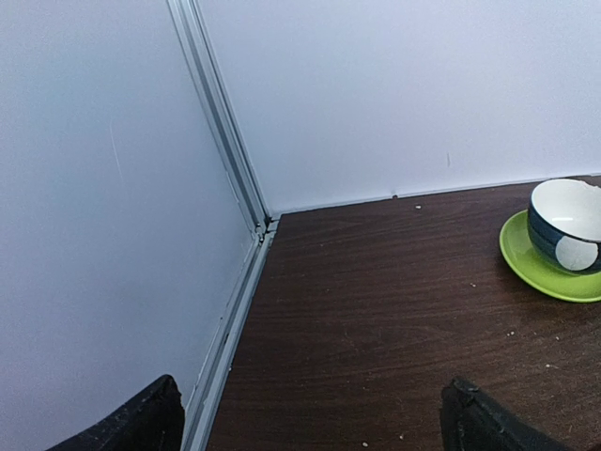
Query: What is the distance between the camera and the surface at <230, 29>? In millimeters, please. Digits only.
Result: 360
Query: Guess how far the surface at <287, 133> is from the lens. In millimeters, please. Digits only.
Result: 443
Query: The surface at <287, 133> to the surface at <234, 139>, how far? In millimeters, please. Digits only.
Result: 79
Query: Work out how far the surface at <567, 318> is from the camera's viewpoint. In millimeters, please. Digits only.
Result: 210
Query: If I'm looking through this camera, how far away is the surface at <276, 295>? In millimeters, please. Digits only.
Result: 339
Query: Given 140 millimeters, is the surface at <147, 16> nearer the camera than that?
Result: no
Query: Quick one: depth of the surface at <234, 139>? In millimeters, please. Digits only.
Result: 438
Query: quick q: the surface at <431, 335> under 400 millimeters from the cam?
Result: yes
